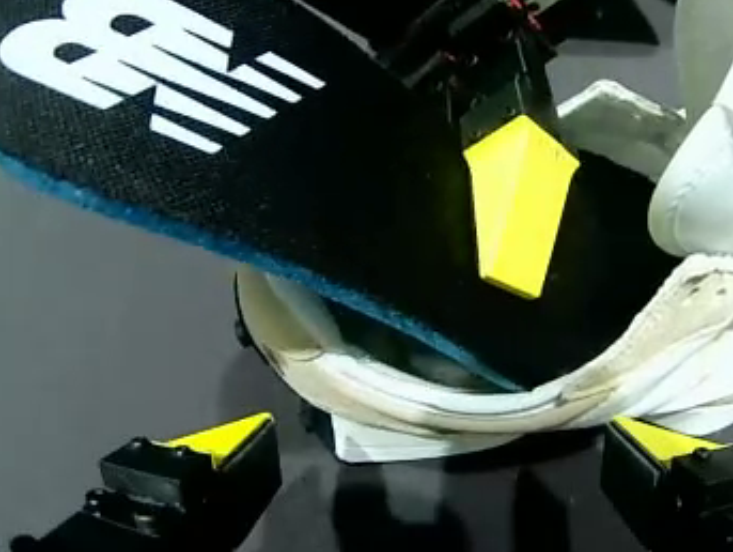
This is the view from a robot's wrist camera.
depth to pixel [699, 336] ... 10.0 centimeters
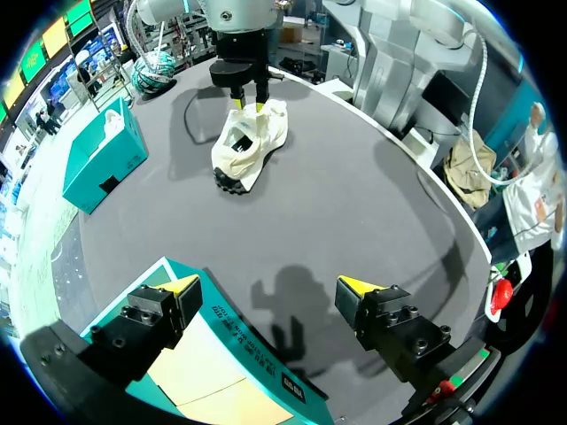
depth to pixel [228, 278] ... 32.8 centimeters
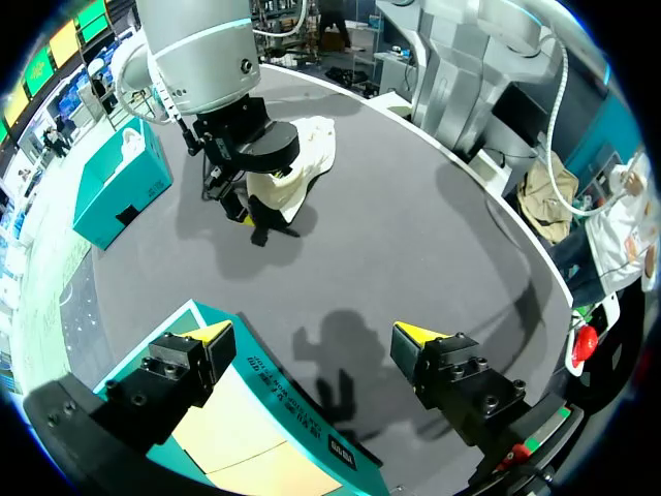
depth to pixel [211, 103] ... 14.2 centimeters
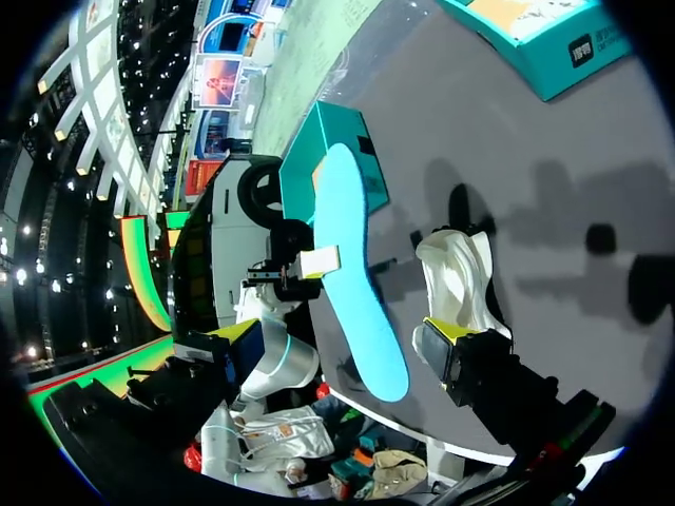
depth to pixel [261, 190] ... 283.0 centimeters
